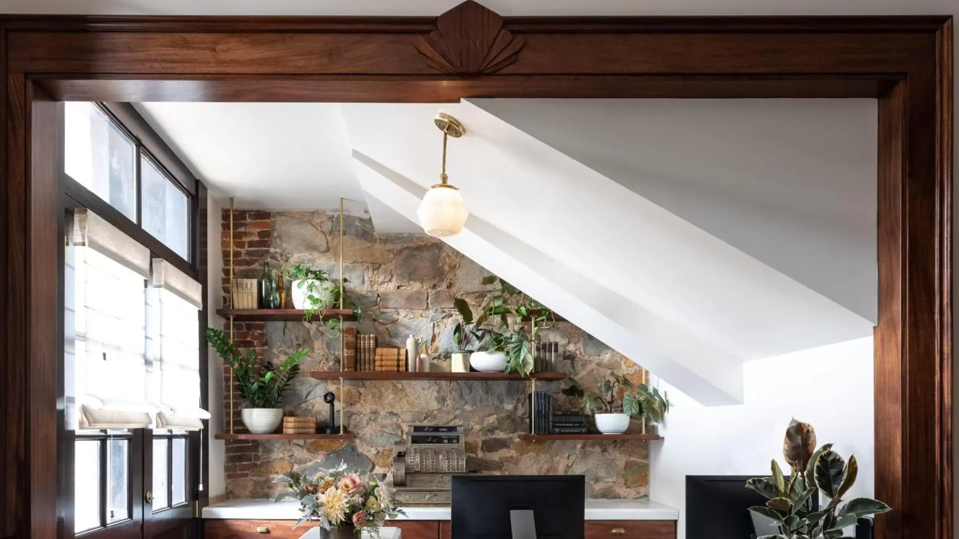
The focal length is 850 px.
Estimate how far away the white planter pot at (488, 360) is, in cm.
558.6
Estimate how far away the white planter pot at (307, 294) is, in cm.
557.4
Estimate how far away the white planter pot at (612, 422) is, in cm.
562.1
